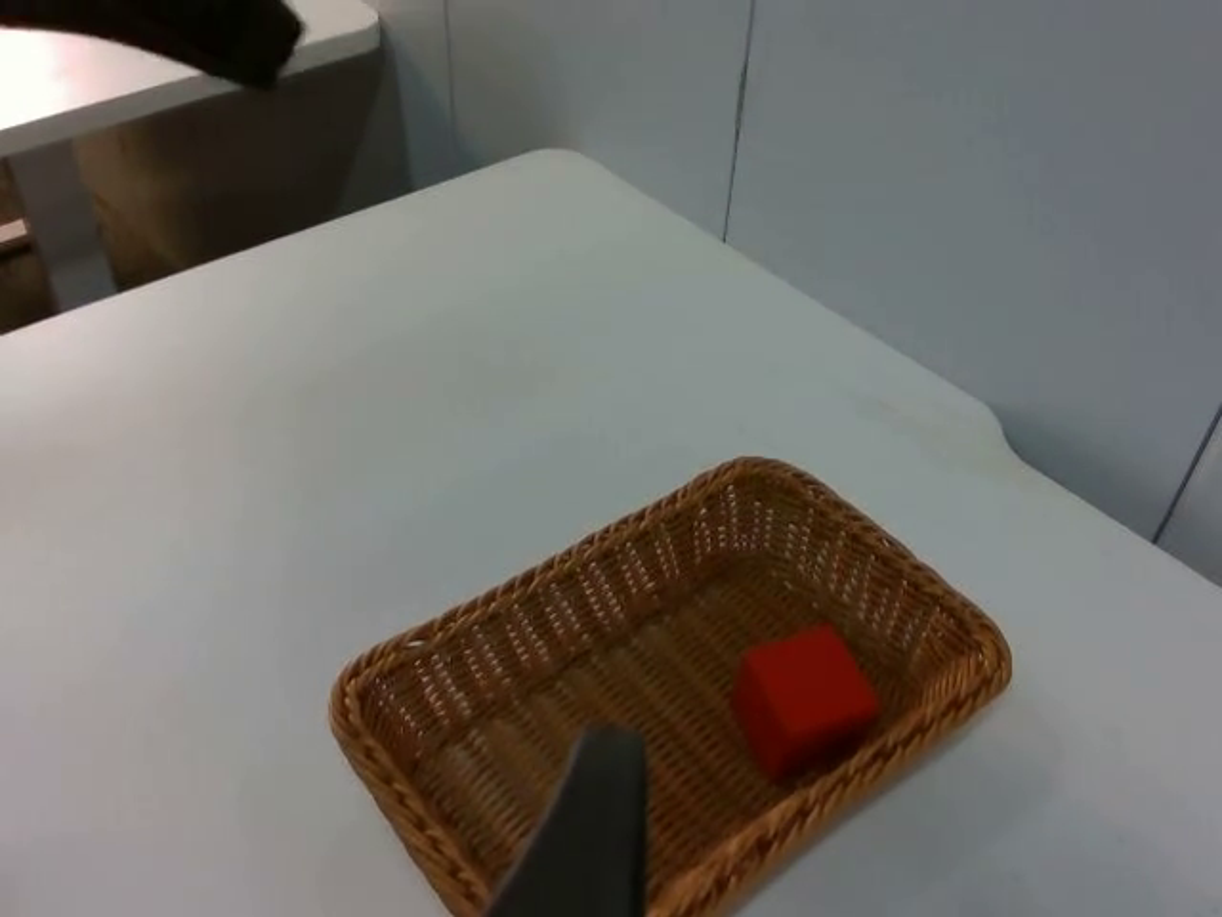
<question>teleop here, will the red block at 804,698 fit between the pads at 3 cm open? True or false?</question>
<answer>false</answer>
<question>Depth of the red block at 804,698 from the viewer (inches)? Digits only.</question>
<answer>21.6</answer>
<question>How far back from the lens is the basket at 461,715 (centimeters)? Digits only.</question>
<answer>59.0</answer>
